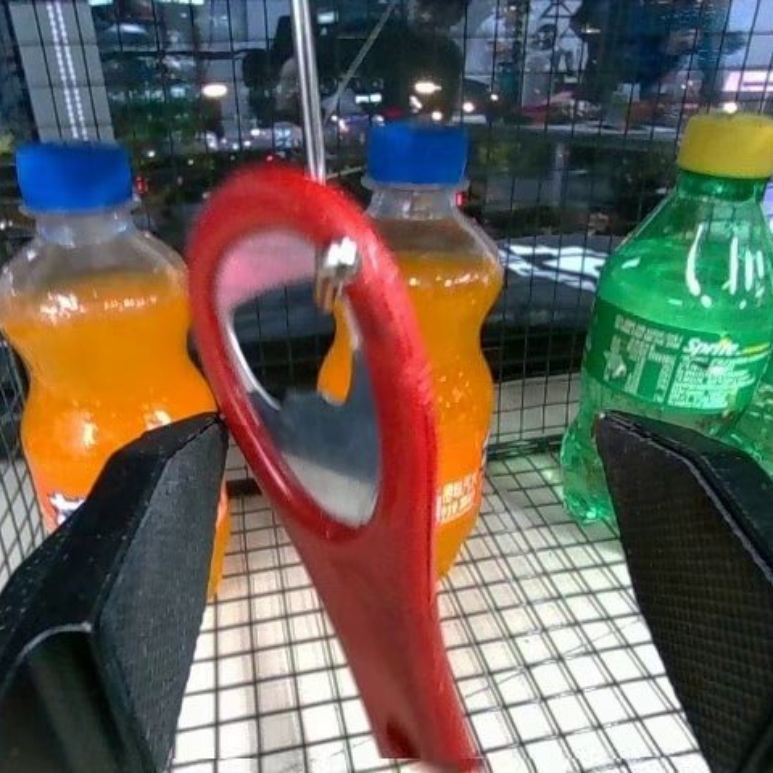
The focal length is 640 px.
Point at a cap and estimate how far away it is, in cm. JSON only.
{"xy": [63, 176], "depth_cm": 16.9}
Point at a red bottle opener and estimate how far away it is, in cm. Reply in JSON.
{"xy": [376, 530], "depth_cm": 7.4}
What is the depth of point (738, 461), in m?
0.07
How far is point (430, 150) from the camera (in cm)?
18.4
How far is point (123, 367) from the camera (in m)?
0.18
